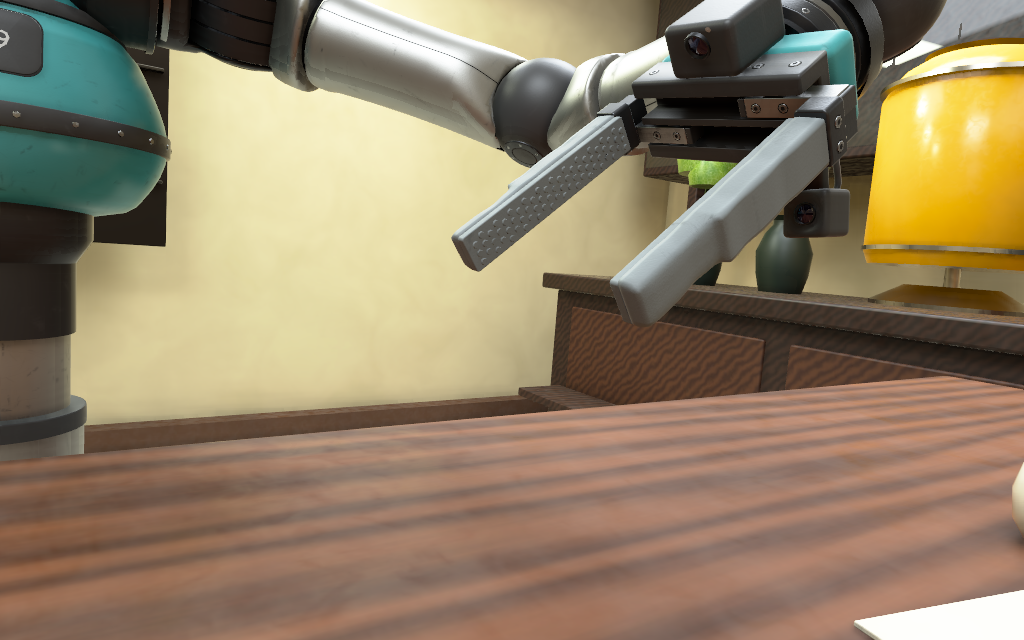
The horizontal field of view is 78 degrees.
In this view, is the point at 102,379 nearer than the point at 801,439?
No

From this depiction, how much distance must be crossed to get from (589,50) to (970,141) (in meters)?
2.65

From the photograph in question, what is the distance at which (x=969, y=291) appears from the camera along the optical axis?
7.106 ft

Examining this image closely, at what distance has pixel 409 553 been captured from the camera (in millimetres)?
320

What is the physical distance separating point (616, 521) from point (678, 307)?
235.5 centimetres

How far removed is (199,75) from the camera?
2967mm

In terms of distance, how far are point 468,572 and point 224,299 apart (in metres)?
3.19

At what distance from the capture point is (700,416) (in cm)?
66.7

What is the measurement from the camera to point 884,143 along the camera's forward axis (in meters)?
2.30

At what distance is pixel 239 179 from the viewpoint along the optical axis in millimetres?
3117

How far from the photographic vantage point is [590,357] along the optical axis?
3.09 metres

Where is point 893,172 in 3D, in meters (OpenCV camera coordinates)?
(1.359, -0.525, 2.235)

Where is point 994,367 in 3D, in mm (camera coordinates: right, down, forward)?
(1310, 129, 1704)

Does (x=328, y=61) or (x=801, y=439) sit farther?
(x=801, y=439)

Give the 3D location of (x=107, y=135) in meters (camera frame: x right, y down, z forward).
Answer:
(-0.311, -0.142, 0.482)

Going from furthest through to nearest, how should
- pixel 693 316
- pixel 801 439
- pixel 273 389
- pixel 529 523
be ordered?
pixel 273 389
pixel 693 316
pixel 801 439
pixel 529 523

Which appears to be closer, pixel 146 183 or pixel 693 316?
pixel 146 183

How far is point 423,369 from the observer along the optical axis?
3804 millimetres

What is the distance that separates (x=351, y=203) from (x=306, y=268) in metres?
0.43

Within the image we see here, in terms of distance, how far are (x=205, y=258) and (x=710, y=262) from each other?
3.29 m

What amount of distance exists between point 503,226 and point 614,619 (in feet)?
0.58

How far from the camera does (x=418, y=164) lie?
3.62 meters

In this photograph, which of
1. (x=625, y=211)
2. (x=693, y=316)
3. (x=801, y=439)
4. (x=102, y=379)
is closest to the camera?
(x=801, y=439)
